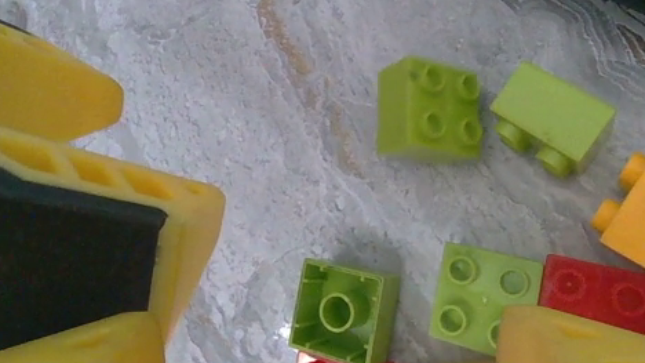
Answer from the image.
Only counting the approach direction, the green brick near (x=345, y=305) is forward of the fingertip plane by eight centimetres.
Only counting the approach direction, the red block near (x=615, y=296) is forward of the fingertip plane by five centimetres.
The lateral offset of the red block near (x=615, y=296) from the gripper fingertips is eight centimetres right.
